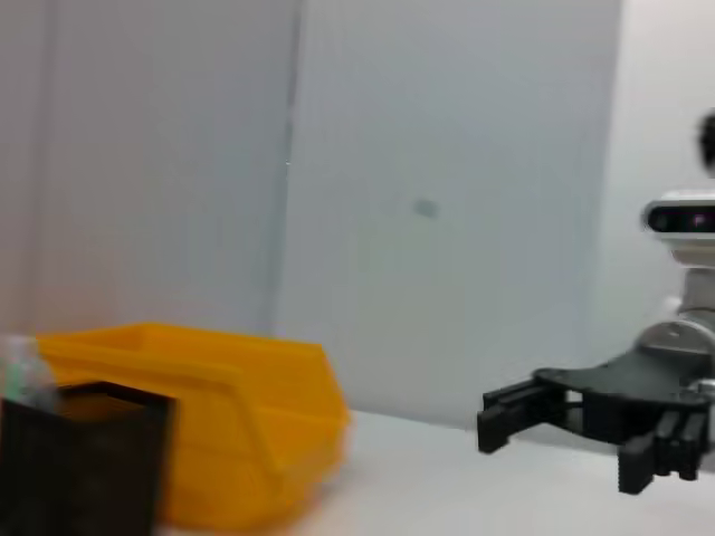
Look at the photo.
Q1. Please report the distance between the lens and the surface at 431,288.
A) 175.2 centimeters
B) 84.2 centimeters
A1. B)

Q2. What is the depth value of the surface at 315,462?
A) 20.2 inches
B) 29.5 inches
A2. A)

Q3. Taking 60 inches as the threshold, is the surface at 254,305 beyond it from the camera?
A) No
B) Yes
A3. A)

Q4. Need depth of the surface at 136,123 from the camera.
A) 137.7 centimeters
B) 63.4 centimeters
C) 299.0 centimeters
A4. B)

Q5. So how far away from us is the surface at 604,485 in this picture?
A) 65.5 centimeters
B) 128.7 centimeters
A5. A)

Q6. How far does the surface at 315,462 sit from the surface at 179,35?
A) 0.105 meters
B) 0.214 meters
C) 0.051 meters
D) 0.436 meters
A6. D)

